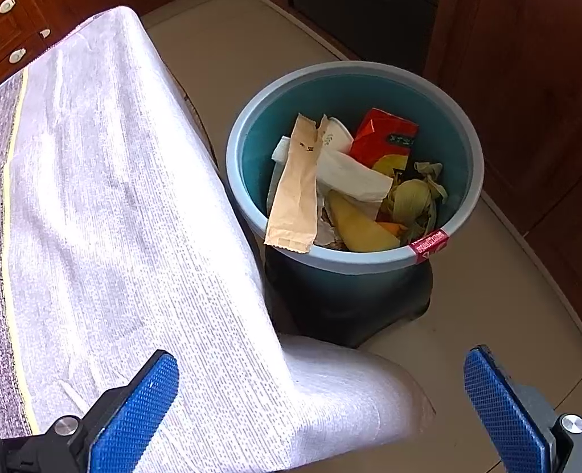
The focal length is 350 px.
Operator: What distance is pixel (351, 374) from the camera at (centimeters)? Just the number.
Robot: 27.2
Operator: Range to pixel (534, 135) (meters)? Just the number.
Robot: 0.450
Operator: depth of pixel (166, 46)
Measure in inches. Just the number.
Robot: 43.4
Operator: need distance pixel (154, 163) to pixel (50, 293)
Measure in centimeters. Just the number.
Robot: 12.6
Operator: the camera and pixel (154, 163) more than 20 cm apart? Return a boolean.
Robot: true
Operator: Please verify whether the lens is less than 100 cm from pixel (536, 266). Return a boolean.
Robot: true
